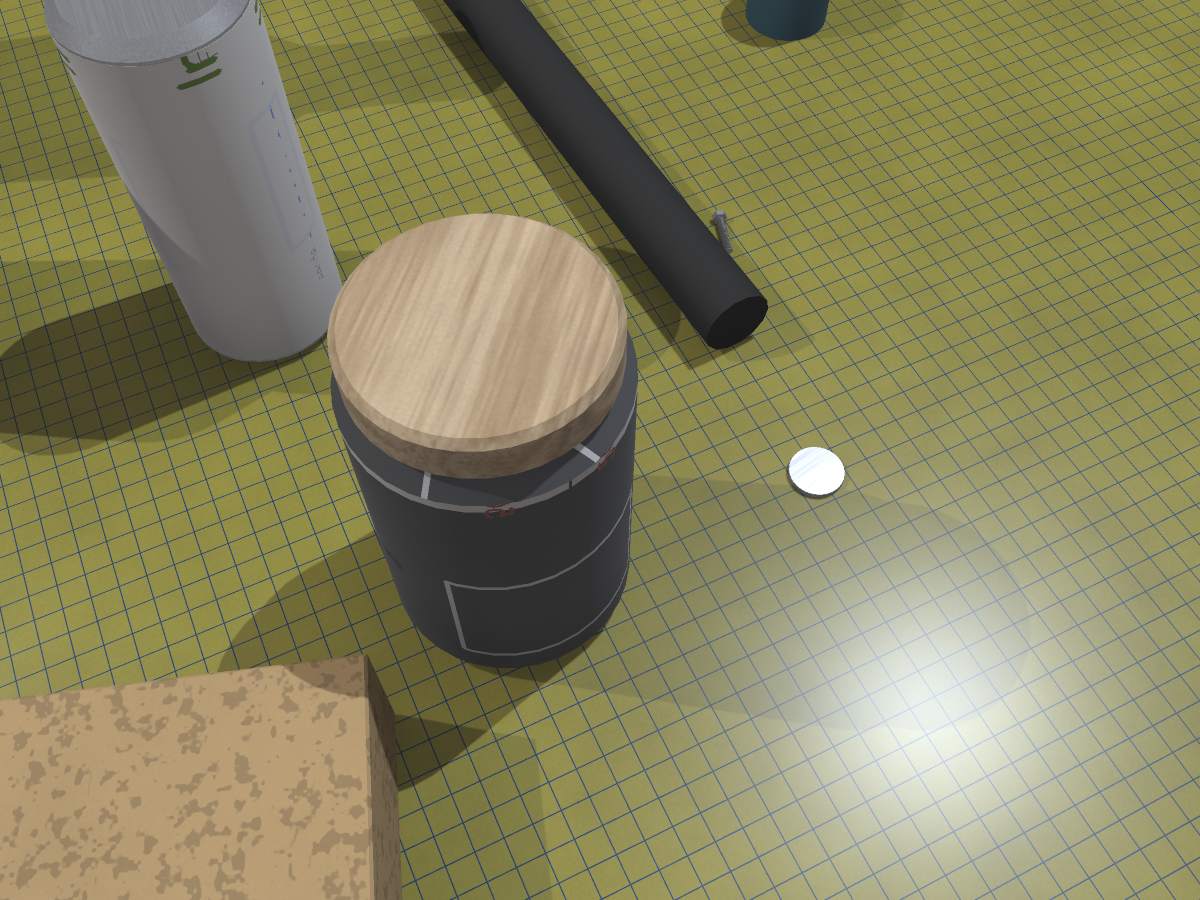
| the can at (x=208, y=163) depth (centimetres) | 31.6 |
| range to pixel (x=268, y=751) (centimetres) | 27.8 |
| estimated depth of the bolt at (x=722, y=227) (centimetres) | 42.5 |
